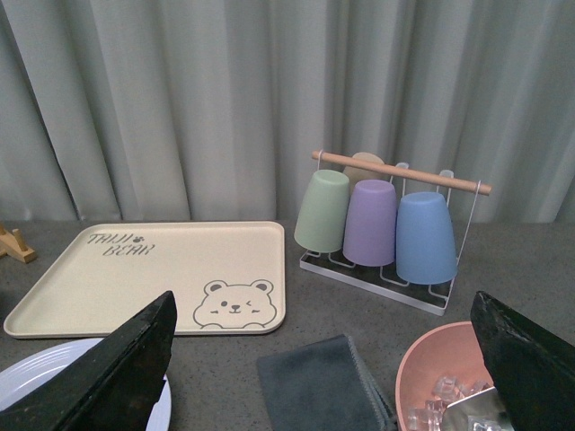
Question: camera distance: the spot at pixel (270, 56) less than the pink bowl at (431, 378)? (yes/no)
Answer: no

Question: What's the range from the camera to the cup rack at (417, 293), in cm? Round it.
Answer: 53 cm

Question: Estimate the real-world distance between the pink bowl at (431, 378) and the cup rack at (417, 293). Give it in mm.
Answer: 179 mm

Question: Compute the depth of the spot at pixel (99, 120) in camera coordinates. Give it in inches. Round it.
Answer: 25 in

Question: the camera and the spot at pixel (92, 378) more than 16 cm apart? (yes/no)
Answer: no

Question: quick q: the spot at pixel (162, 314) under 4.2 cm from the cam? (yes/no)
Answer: no

